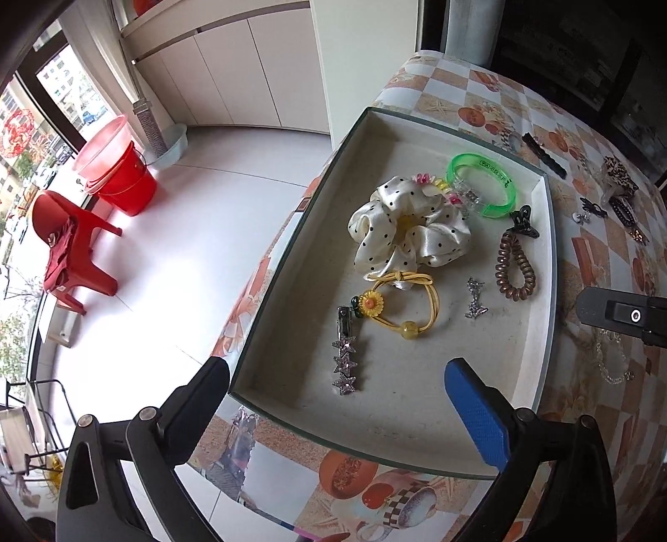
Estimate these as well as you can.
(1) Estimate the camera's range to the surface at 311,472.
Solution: 15.1 centimeters
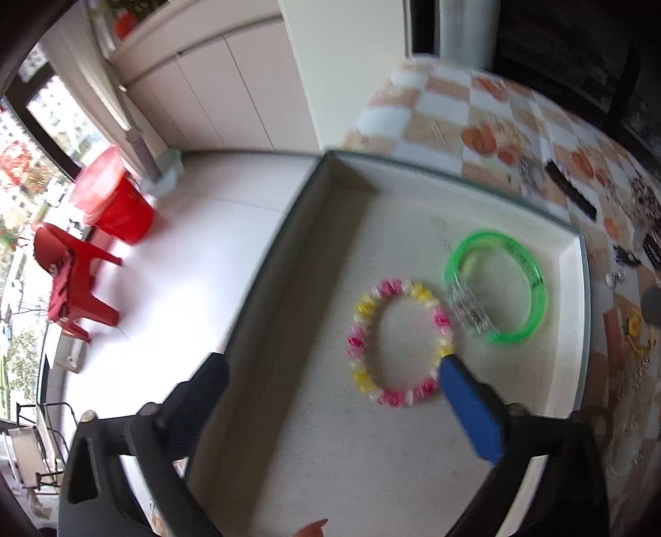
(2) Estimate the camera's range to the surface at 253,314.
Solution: 13.9 centimeters
